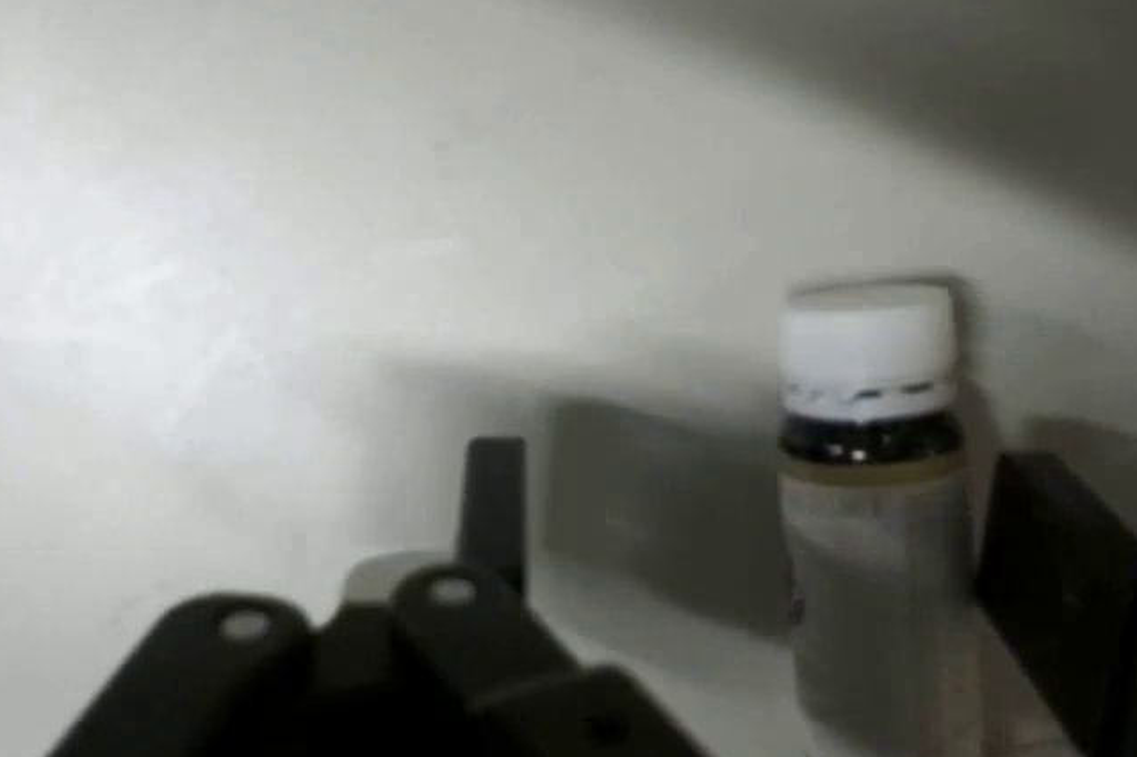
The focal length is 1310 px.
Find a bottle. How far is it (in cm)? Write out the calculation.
Pixel: (872, 433)
Opposite edges: (789, 551), (970, 537)
Apparent span = sqrt((970 - 789)^2 + (551 - 537)^2) = 182 px
True span: about 2.3 cm
Distance from the camera = focal length * true span / apparent span = 1310 * 2.3 / 182 = 16.6 cm
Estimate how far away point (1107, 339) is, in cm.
18.0
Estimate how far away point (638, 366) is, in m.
0.183
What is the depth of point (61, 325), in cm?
18.4
